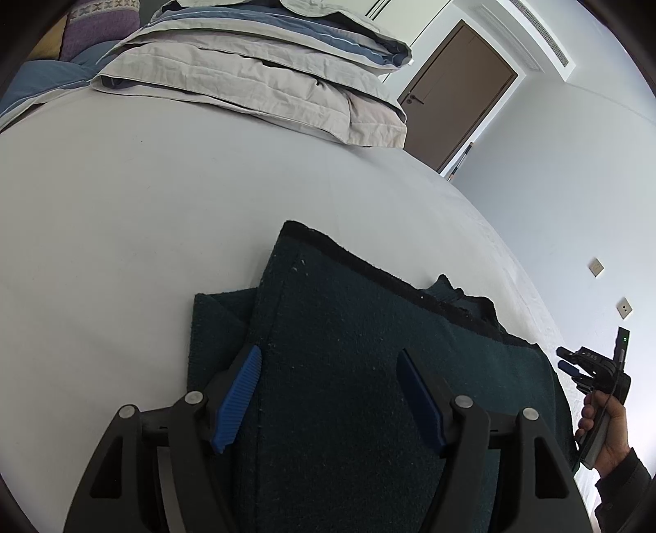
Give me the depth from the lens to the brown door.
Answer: about 1.864 meters
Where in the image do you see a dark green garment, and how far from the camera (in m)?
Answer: column 349, row 349, 0.147 meters
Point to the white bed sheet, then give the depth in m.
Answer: column 144, row 226, 0.138 meters
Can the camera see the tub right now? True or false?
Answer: false
